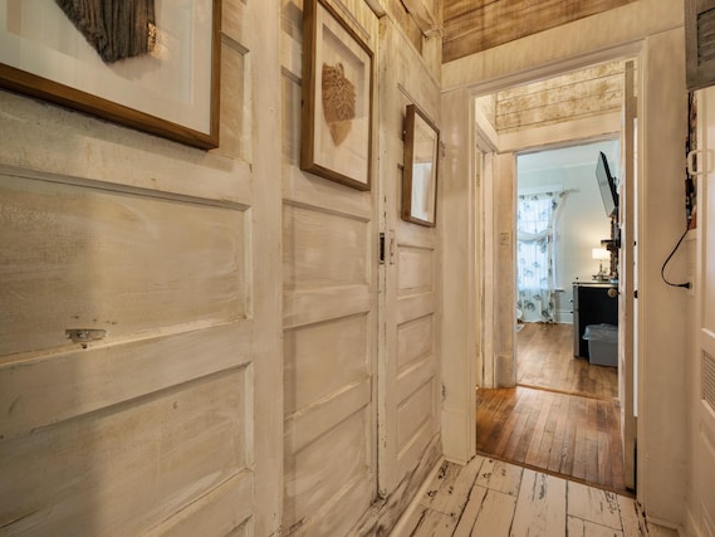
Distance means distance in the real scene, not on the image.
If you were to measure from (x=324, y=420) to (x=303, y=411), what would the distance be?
0.36 ft

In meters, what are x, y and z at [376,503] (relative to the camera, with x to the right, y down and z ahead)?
(0.07, 0.92, 1.37)

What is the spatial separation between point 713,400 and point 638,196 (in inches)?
34.9

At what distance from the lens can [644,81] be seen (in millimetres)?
1610

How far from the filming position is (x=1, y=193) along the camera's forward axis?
1.37ft

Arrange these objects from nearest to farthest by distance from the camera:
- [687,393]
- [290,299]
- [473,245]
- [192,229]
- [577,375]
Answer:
[192,229], [290,299], [687,393], [473,245], [577,375]

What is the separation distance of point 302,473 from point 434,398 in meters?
1.13

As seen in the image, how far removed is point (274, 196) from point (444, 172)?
4.84 ft

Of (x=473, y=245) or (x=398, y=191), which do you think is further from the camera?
(x=473, y=245)

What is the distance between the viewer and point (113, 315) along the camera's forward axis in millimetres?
532

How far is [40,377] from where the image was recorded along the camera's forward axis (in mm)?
441

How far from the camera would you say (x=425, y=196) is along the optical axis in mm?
1760

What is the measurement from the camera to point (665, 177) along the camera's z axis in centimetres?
157

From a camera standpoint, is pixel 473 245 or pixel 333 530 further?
pixel 473 245

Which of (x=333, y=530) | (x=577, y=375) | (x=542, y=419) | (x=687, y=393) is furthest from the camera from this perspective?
(x=577, y=375)

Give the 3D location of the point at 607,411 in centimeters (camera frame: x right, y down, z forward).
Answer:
(186, 107, 271)

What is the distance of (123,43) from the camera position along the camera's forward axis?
1.72 ft

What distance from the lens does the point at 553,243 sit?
6846 mm

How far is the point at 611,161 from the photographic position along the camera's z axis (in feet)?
18.9

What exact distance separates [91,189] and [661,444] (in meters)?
2.20

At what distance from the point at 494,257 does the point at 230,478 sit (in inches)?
119

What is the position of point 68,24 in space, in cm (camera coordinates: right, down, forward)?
(-40, -34, 46)
